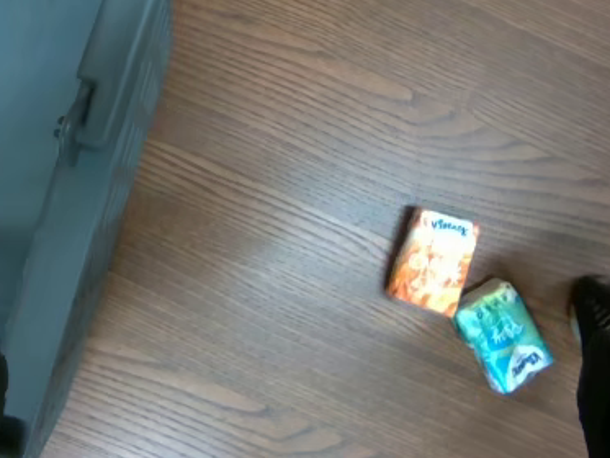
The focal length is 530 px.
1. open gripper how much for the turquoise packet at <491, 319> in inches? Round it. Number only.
2
